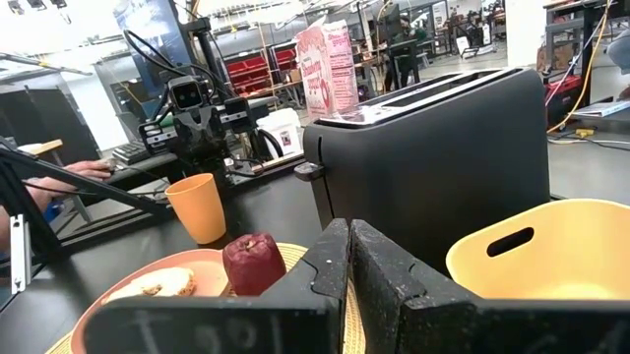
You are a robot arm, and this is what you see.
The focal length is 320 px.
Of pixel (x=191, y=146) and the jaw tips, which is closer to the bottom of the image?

The jaw tips are closer to the bottom edge than pixel (x=191, y=146).

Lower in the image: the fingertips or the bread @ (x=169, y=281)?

In the image, the bread @ (x=169, y=281) appears lower than the fingertips.

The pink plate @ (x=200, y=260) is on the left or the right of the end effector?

I'd say left.

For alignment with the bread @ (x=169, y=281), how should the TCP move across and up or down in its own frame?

It's 20.5 centimeters left and 21.4 centimeters down.

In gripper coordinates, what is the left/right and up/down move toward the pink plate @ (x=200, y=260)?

Shift 18.4 centimeters left and 21.6 centimeters down.

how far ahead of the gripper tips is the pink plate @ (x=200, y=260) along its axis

29.0 centimeters from the fingertips.

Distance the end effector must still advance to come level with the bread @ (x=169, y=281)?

Approximately 23.9 centimeters.

